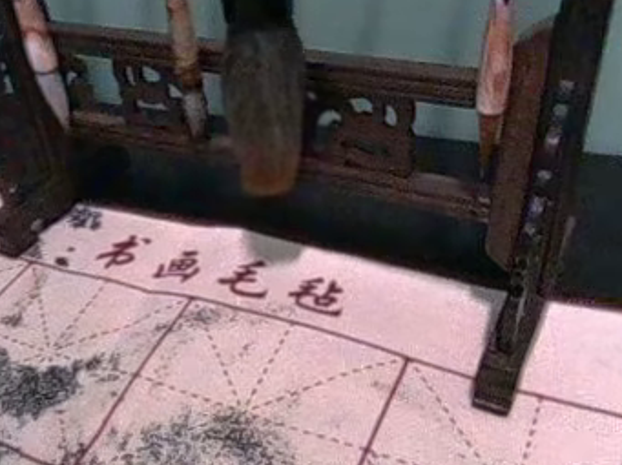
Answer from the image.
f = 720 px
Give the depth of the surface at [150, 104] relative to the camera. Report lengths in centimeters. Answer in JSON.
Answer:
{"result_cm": 32.7}
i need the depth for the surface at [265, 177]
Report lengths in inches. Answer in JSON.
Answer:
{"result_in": 11.1}
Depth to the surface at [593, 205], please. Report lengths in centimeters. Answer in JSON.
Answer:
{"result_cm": 35.6}
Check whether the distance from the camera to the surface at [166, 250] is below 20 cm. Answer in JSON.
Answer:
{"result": false}
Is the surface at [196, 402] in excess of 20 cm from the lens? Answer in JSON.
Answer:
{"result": true}
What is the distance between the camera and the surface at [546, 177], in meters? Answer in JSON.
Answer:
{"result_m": 0.237}
